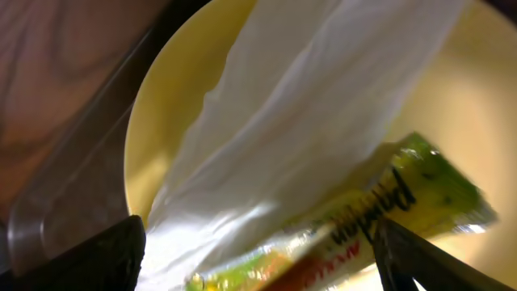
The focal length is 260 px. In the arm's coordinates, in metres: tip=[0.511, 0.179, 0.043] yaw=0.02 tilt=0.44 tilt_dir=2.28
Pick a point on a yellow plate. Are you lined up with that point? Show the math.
Yellow plate: at (458, 110)
Going straight down, the gripper lands at: (272, 216)
Error right in the image: about 0.074 m
Error up in the image: about 0.049 m
Image right, in the arm's axes = (cos(yaw), sin(yaw)) = (cos(0.02), sin(0.02)) = (1.000, 0.020)
Image up, in the arm's axes = (-sin(yaw), cos(yaw)) = (-0.020, 1.000)
Move = error right * image right + error up * image up = 0.074 * (1.000, 0.020) + 0.049 * (-0.020, 1.000) = (0.073, 0.050) m
New position = tip + move = (0.511, 0.179) + (0.073, 0.050) = (0.584, 0.229) m
Length of the move = sqrt(0.073^2 + 0.050^2) = 0.088 m
Lined up (within 0.02 m)? 0.088 >= 0.02, so no
